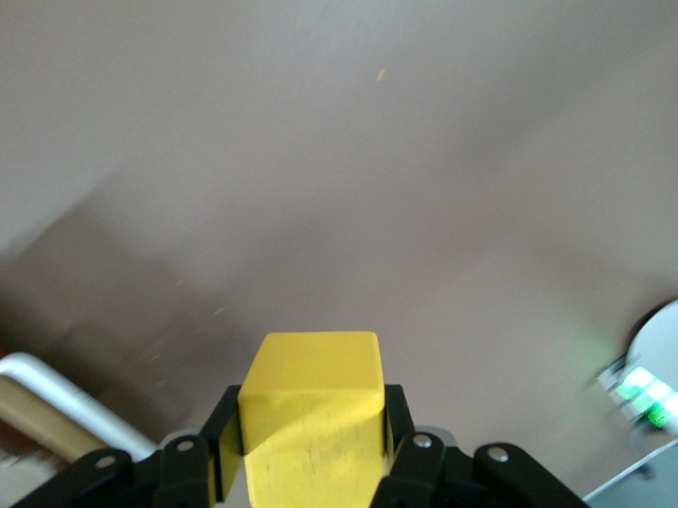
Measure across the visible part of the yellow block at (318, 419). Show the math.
Actual size ~ 4.7 cm
Endpoints: (241, 419), (382, 419)
Size in the image = 382 - 241 = 141 px
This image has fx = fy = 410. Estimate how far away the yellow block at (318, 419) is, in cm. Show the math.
Depth = focal length * actual size / size in the image = 410 * 4.7 / 141 = 13.7 cm
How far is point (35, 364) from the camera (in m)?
0.329
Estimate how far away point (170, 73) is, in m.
0.387
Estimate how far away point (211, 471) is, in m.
0.106
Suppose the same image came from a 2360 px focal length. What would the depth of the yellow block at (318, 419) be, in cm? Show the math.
Depth = focal length * actual size / size in the image = 2360 * 4.7 / 141 = 78.7 cm
